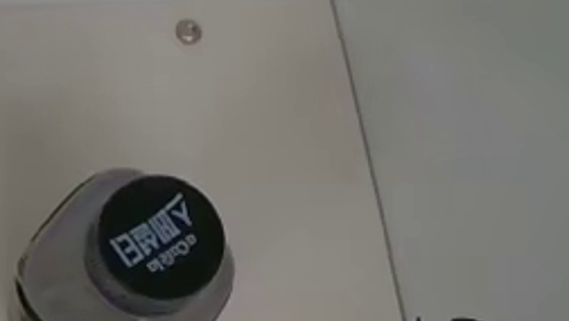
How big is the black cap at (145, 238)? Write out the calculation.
Real size: about 3.7 cm
Endpoints: (98, 238), (224, 238)
Size in the image = 224 - 98 = 126 px
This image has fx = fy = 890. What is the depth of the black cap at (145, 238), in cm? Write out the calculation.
Distance from the camera = focal length * real size / size in the image = 890 * 3.7 / 126 = 26.1 cm
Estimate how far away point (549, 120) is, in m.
0.335
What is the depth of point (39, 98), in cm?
43.2
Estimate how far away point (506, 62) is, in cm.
35.5
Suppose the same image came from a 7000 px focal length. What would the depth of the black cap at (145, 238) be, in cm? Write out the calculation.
Distance from the camera = focal length * real size / size in the image = 7000 * 3.7 / 126 = 205.6 cm
